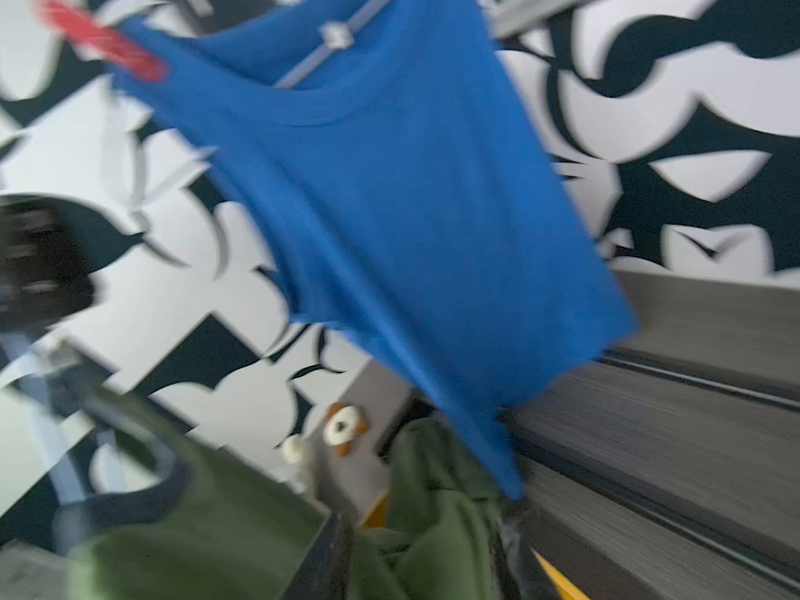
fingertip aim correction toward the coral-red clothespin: 0.21 m to the left, 0.12 m up
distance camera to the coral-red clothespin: 0.22 m
